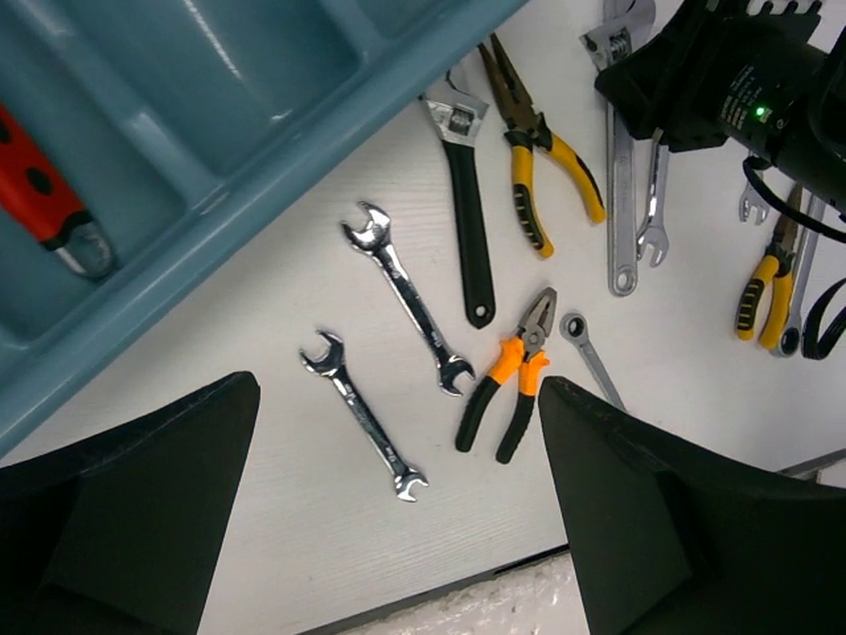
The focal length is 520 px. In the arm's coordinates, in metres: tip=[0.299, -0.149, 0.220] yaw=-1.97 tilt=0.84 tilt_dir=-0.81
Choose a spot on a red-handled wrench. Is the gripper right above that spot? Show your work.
Red-handled wrench: at (40, 192)
Going straight down, the gripper lands at: (283, 315)
Error right in the image ~ -0.119 m
Error up in the image ~ 0.067 m
Image right, in the arm's axes = (cos(yaw), sin(yaw)) = (cos(-1.97), sin(-1.97)) = (-0.389, -0.921)
Image up, in the arm's axes = (-sin(yaw), cos(yaw)) = (0.921, -0.389)
Move = error right * image right + error up * image up = -0.119 * (-0.389, -0.921) + 0.067 * (0.921, -0.389) = (0.108, 0.084) m
New position = tip + move = (0.299, -0.149) + (0.108, 0.084) = (0.407, -0.065) m
Distance to move = sqrt(0.108**2 + 0.084**2) = 0.137 m
Lined up (within 0.02 m)? 0.137 >= 0.02, so no
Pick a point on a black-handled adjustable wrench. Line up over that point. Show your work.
Black-handled adjustable wrench: at (465, 225)
Going straight down, the gripper lands at: (283, 315)
Error right in the image ~ 0.125 m
Error up in the image ~ 0.059 m
Image right, in the arm's axes = (cos(yaw), sin(yaw)) = (cos(-1.97), sin(-1.97)) = (-0.389, -0.921)
Image up, in the arm's axes = (-sin(yaw), cos(yaw)) = (0.921, -0.389)
Move = error right * image right + error up * image up = 0.125 * (-0.389, -0.921) + 0.059 * (0.921, -0.389) = (0.006, -0.138) m
New position = tip + move = (0.299, -0.149) + (0.006, -0.138) = (0.305, -0.287) m
Distance to move = sqrt(0.006**2 + (-0.138)**2) = 0.138 m
Lined up before the move (within 0.02 m)? 0.138 >= 0.02, so no
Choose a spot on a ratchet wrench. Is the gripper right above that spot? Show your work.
Ratchet wrench: at (588, 349)
Going straight down, the gripper lands at: (283, 315)
Error right in the image ~ 0.245 m
Error up in the image ~ -0.039 m
Image right, in the arm's axes = (cos(yaw), sin(yaw)) = (cos(-1.97), sin(-1.97)) = (-0.389, -0.921)
Image up, in the arm's axes = (-sin(yaw), cos(yaw)) = (0.921, -0.389)
Move = error right * image right + error up * image up = 0.245 * (-0.389, -0.921) + (-0.039) * (0.921, -0.389) = (-0.131, -0.210) m
New position = tip + move = (0.299, -0.149) + (-0.131, -0.210) = (0.168, -0.359) m
Distance to move = sqrt((-0.131)**2 + (-0.210)**2) = 0.248 m
Lined up (within 0.02 m)? 0.248 >= 0.02, so no
